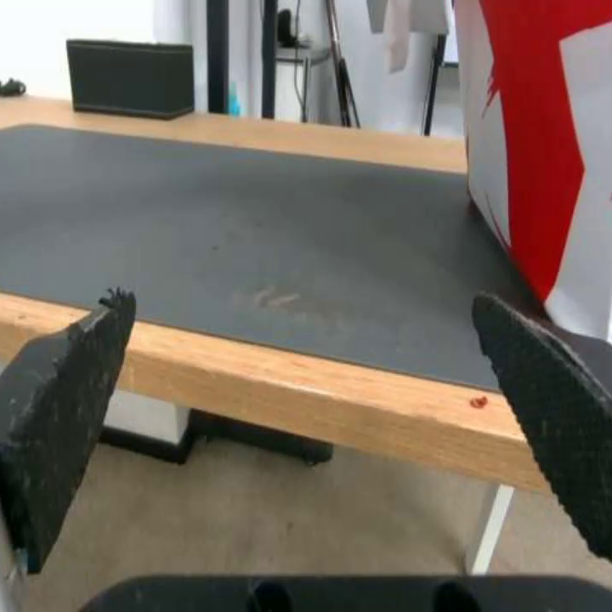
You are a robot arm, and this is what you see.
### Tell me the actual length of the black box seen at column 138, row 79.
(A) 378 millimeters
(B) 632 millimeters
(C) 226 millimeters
C

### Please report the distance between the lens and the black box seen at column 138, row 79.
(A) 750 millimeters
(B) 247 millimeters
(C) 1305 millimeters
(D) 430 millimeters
A

